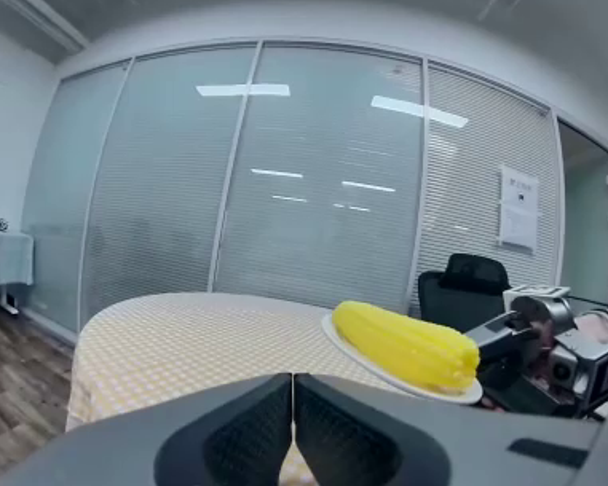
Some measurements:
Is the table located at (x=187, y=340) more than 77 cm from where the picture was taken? Nope
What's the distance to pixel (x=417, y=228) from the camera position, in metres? ~1.227 m
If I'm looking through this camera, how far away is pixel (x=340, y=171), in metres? ~1.282 m
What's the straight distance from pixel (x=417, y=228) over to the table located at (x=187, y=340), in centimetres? ~117.9 cm
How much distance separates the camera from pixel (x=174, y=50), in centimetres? ~138.5 cm
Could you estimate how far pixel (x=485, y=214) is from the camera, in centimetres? ~121.9 cm
